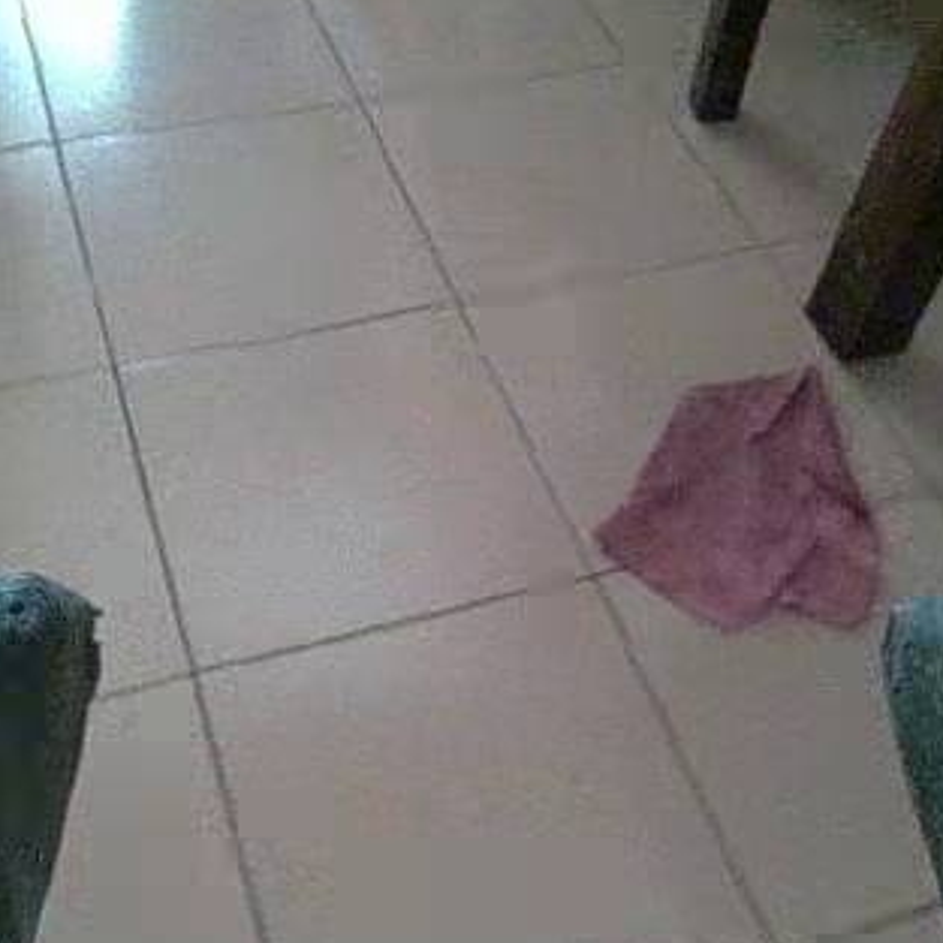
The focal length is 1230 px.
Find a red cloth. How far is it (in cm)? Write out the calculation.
Location: (751, 504)
Edge pixels: (599, 537), (863, 490)
Size in pixels = √((863 − 599)² + (537 − 490)²) = 268 px
True size ≈ 20.9 cm
Distance = focal length × true size ÷ size in pixels = 1230 × 20.9 ÷ 268 = 95.9 cm
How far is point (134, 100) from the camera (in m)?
1.143
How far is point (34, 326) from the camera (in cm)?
97.6
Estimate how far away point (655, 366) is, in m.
0.989
